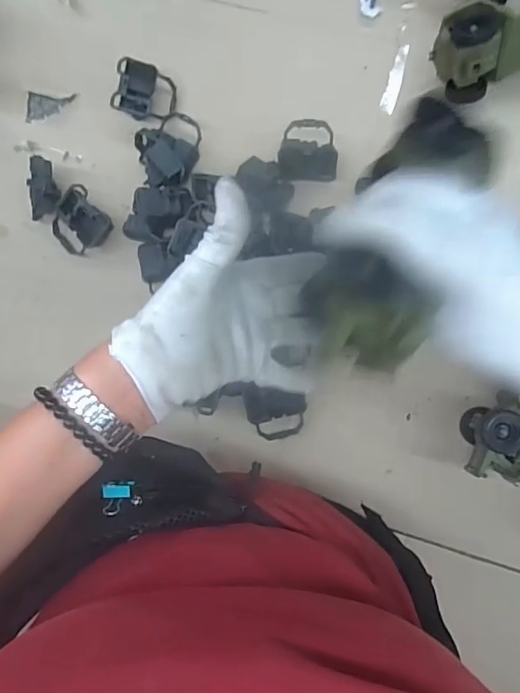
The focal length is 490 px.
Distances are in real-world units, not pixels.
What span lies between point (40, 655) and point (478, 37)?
641 millimetres

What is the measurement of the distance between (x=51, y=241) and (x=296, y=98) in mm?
360

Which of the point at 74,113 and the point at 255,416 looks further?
the point at 74,113

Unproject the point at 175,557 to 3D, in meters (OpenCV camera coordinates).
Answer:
(-0.052, 0.131, 0.302)

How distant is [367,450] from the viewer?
1.912 feet

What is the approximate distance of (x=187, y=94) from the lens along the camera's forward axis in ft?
2.075

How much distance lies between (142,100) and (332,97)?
235mm

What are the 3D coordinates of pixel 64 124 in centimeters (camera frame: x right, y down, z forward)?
(-25.7, -29.2, 65.2)

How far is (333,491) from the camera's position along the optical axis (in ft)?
1.932

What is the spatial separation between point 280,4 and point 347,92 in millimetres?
152

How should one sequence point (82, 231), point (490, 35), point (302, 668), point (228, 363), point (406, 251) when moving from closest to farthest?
point (302, 668)
point (406, 251)
point (228, 363)
point (490, 35)
point (82, 231)

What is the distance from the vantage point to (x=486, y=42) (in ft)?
1.737

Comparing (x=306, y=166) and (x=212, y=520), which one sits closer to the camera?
(x=212, y=520)

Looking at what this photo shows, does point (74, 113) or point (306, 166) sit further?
point (74, 113)

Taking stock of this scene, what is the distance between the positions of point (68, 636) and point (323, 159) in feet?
1.742

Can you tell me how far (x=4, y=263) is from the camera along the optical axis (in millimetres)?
643

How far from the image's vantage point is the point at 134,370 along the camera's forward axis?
0.298 meters

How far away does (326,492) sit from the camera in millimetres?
590

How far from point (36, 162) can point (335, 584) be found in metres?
0.573

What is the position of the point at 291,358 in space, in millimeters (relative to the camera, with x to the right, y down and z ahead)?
(24, 9, 370)

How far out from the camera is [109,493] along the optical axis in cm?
33.7

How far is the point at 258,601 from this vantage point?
0.246 metres

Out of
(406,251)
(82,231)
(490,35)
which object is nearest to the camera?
(406,251)
